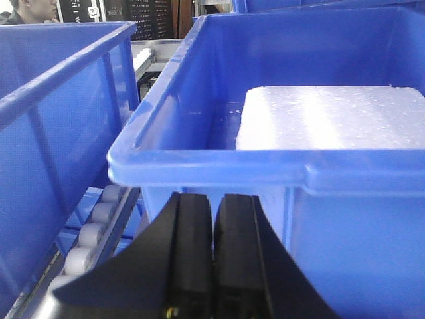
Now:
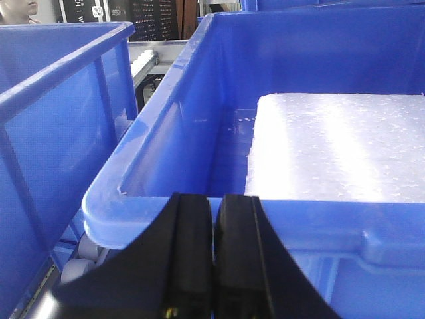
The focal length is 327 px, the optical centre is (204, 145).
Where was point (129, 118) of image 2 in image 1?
[131, 109]
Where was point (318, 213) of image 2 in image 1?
[277, 156]
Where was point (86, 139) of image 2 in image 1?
[95, 126]
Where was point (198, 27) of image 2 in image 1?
[192, 27]
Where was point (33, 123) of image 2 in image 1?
[54, 108]
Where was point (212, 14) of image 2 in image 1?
[205, 16]
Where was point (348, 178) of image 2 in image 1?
hidden
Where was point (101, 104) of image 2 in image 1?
[108, 95]
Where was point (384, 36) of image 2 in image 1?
[359, 34]
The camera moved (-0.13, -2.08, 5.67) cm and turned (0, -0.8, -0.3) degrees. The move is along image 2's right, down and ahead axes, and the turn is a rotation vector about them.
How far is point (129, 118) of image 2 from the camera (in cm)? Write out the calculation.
Same point in image 1: (131, 109)
Lens distortion: small
Without the rotation = (131, 109) rotated by (0, 0.8, 0.3) degrees = (136, 109)
Shift in y = 109 − 118 = -9 px, too small to triangulate
Depth ≈ 51.3 cm
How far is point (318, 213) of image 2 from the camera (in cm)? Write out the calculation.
Same point in image 1: (277, 156)
Lens distortion: small
Without the rotation = (277, 156) rotated by (0, 0.8, 0.3) degrees = (282, 156)
Shift in y = 156 − 213 = -57 px
Pixels from centre = 156 − 145 = 11 px
Depth = (focal length × move down − pixels from centre × move ahead) ÷ shift = (327 × (-2.08) − 11 × 5.67) ÷ (-57) = (-680.16 − 62.37) ÷ (-57) = -742.53 ÷ (-57) = 13.0 cm
